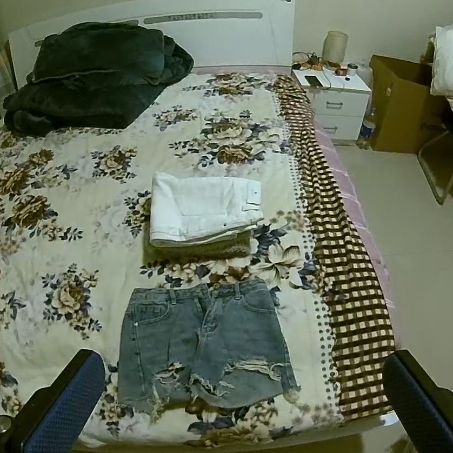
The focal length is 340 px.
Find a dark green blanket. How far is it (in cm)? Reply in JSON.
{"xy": [97, 75], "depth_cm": 141.6}
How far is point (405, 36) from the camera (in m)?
1.857
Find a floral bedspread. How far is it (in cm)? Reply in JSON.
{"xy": [52, 214], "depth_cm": 109.5}
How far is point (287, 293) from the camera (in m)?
0.930
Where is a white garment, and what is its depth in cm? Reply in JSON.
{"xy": [190, 210], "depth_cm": 95.5}
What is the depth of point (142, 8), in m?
1.602
